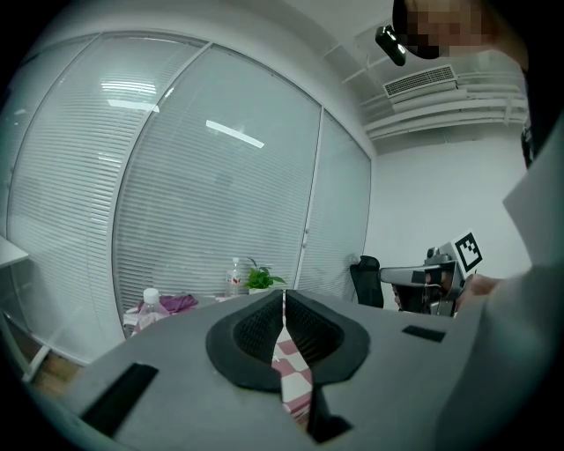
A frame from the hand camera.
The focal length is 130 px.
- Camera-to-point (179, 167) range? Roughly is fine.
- Approx. 519 mm.
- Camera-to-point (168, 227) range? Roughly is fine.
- Approx. 519 mm.
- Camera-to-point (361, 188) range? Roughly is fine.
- Approx. 1501 mm.
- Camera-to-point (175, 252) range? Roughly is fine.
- Approx. 538 mm.
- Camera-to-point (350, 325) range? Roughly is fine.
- Approx. 53 mm.
